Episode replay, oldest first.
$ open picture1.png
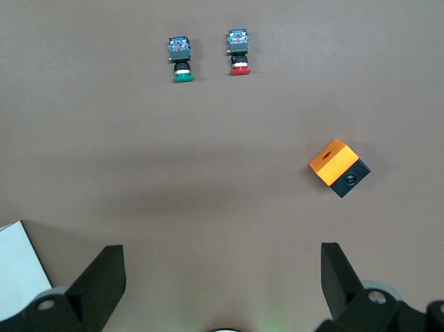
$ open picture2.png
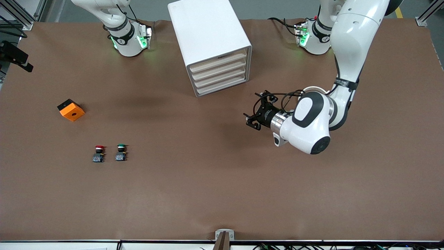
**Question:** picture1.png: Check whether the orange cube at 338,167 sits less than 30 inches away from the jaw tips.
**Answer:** yes

